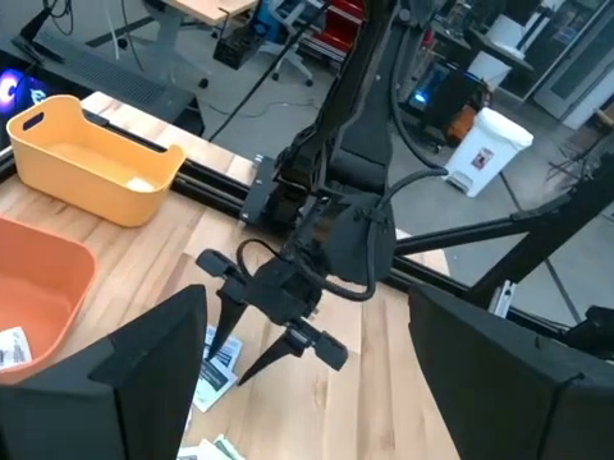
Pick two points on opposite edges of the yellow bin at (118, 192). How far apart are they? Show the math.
Physical span ≈ 20.7 cm
Edge pixels: (9, 121), (164, 195)
Span in the image = √((164 - 9)² + (195 - 121)²) = 172 px
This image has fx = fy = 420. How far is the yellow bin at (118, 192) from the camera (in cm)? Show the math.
Depth = focal length · physical span / span in the image = 420 · 20.7 / 172 = 50.5 cm
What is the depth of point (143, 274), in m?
0.516
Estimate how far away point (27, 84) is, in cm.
114.2
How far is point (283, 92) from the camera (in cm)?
348.1
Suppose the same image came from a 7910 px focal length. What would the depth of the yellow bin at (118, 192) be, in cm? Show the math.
Depth = focal length · physical span / span in the image = 7910 · 20.7 / 172 = 952.0 cm
